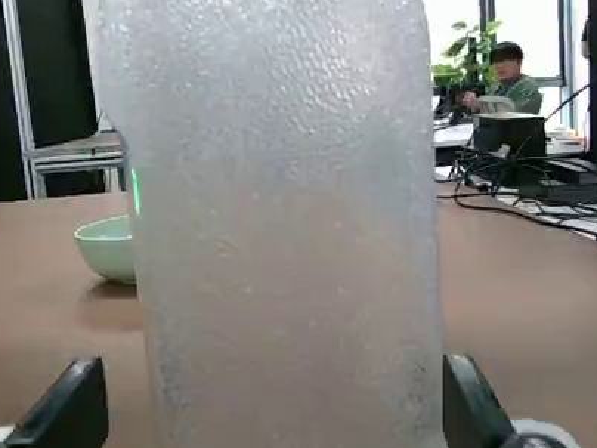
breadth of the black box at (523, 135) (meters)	0.08
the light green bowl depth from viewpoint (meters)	0.56
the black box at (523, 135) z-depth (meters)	1.01
